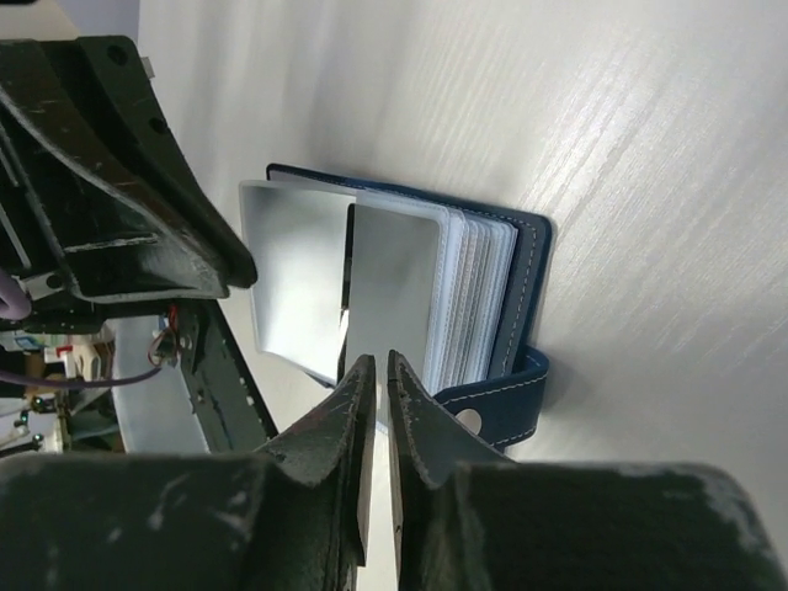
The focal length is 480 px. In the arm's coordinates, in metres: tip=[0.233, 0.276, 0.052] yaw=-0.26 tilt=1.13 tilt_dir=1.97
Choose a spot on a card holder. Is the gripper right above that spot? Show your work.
Card holder: pixel (501, 403)
Going straight down, the gripper lands at: (450, 354)
Error right in the picture ≈ 0.030 m
Error up in the picture ≈ -0.009 m
Picture right, in the arm's axes = (cos(yaw), sin(yaw)) = (cos(-0.26), sin(-0.26)) = (0.966, -0.257)
Picture up, in the arm's axes = (-sin(yaw), cos(yaw)) = (0.257, 0.966)
Move = error right · picture right + error up · picture up = 0.030 · (0.966, -0.257) + (-0.009) · (0.257, 0.966) = (0.027, -0.016) m
New position = tip + move = (0.233, 0.276) + (0.027, -0.016) = (0.260, 0.260) m
Length of the move = √(0.027² + (-0.016)²) = 0.031 m
Lined up (within 0.02 m)? 0.031 ≥ 0.02, so no
